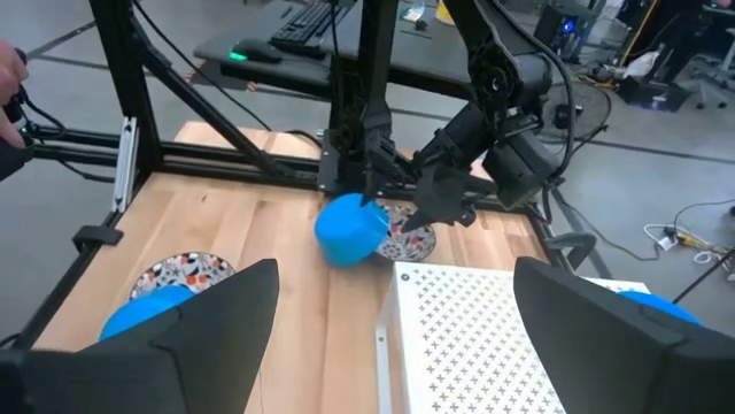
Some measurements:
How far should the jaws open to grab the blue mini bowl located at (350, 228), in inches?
about 4.2 inches
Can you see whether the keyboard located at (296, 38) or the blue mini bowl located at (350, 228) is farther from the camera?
the keyboard
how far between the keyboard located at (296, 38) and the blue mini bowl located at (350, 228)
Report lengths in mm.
about 709 millimetres
